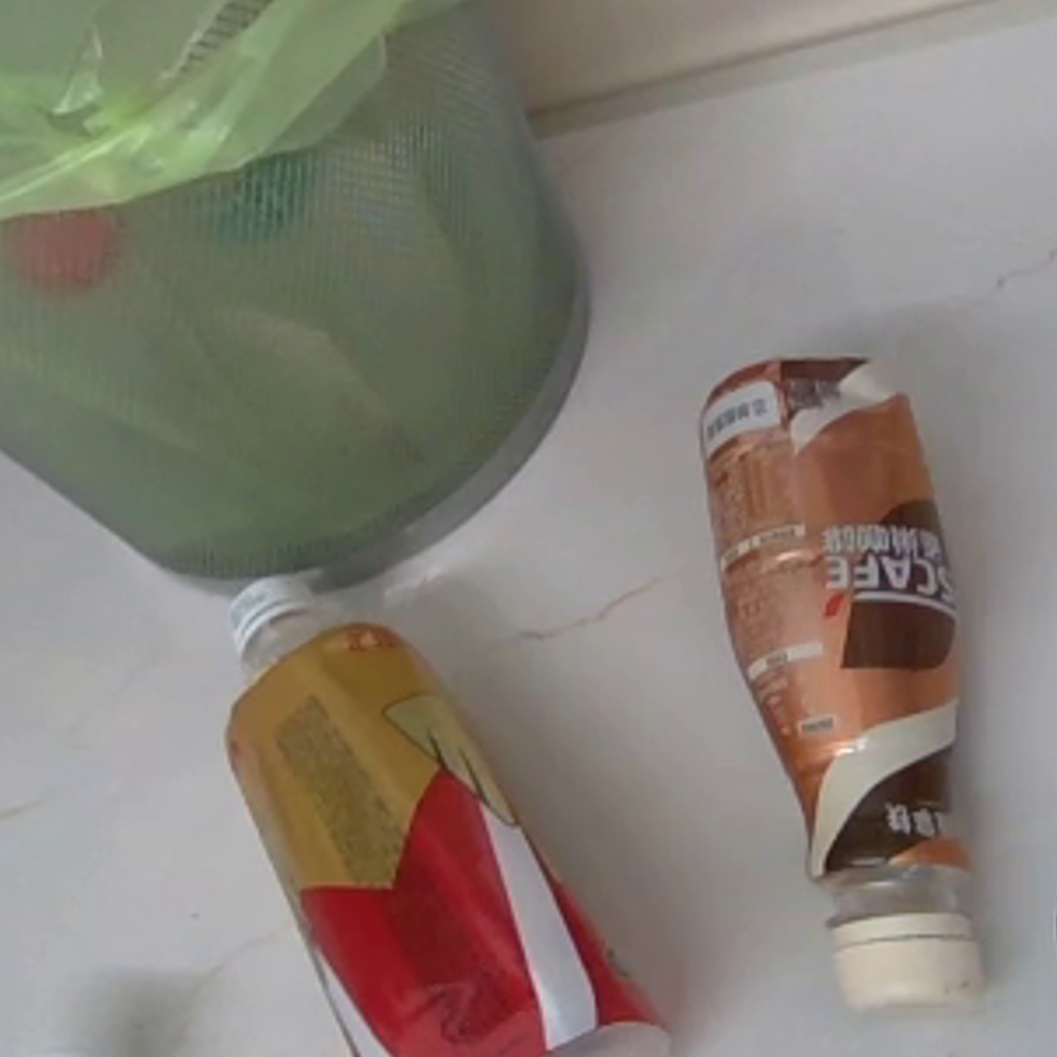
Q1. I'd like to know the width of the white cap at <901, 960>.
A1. 1.9 cm.

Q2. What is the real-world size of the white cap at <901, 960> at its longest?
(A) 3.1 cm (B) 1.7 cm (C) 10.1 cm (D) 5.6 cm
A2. A

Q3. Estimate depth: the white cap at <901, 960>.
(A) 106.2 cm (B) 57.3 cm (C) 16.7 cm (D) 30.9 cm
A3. D

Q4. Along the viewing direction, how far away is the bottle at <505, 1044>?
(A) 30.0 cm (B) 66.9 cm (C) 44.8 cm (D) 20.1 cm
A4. A

